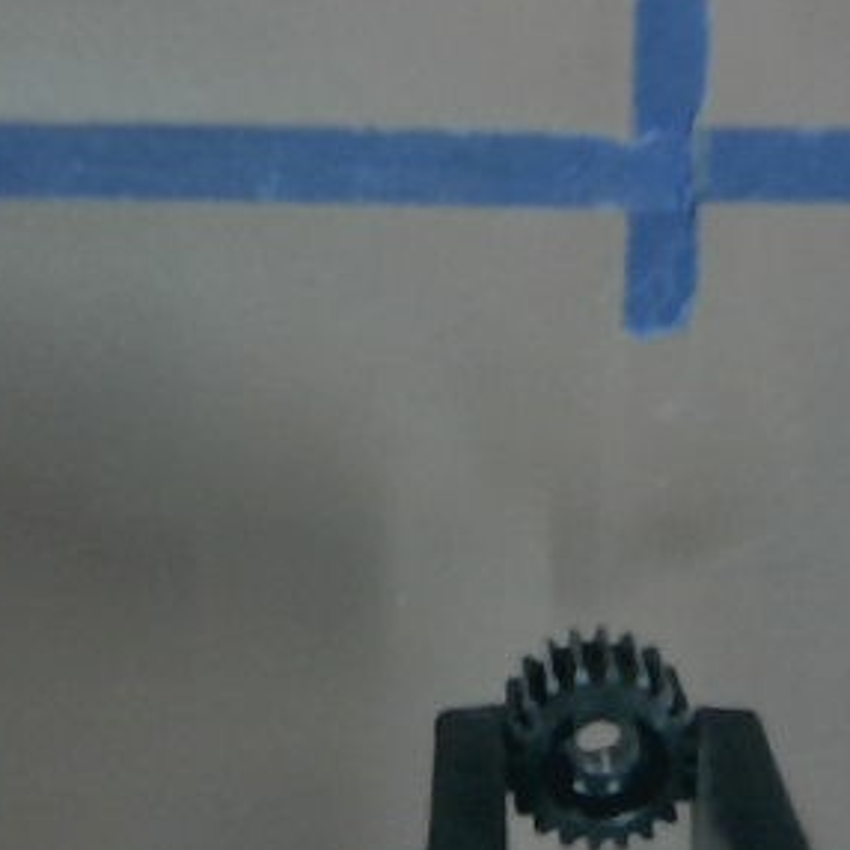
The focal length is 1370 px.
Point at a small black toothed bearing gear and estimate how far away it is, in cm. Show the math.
Pixel: (595, 711)
Edge pixels: (594, 637), (606, 839)
Size in the image = sqrt((606 - 594)**2 + (839 - 637)**2) = 202 px
Physical size ~ 2.2 cm
Distance = focal length * physical size / size in the image = 1370 * 2.2 / 202 = 14.9 cm
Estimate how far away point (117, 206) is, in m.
0.192
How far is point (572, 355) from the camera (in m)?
0.197
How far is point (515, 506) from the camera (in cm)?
19.9
